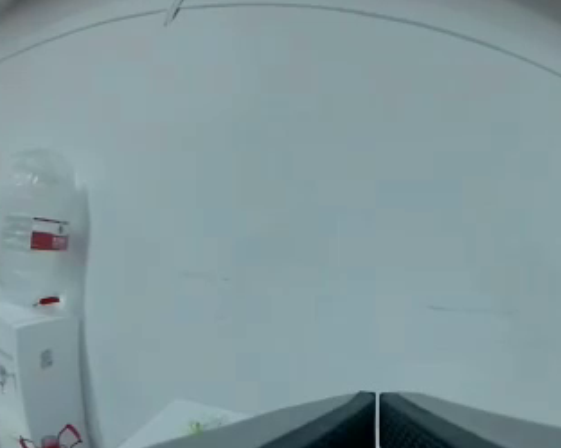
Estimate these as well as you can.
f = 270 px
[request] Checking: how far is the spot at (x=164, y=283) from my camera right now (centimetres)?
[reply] 93.7
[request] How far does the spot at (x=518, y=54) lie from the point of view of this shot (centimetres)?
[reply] 81.7
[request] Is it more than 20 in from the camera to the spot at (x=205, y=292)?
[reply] Yes
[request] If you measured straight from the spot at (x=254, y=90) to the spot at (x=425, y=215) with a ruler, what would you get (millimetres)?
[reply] 747
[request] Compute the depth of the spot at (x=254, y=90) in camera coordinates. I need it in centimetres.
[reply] 99.1
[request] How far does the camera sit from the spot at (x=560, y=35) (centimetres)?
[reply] 79.2
